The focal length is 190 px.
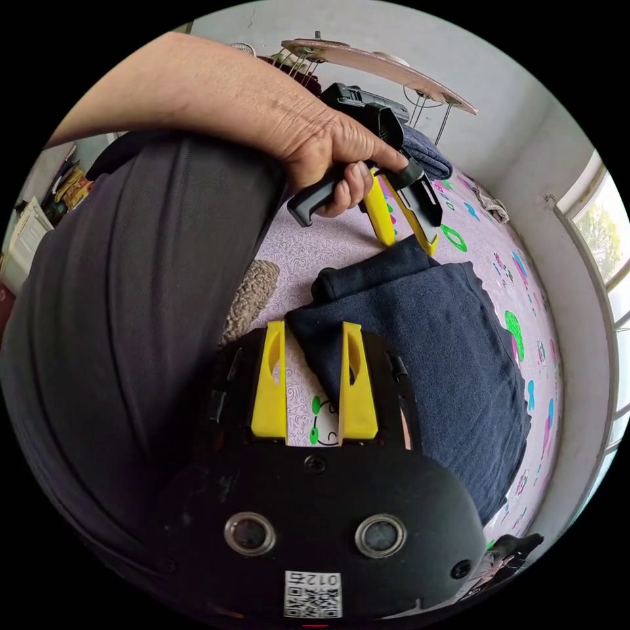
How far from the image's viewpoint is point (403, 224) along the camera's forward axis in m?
0.559
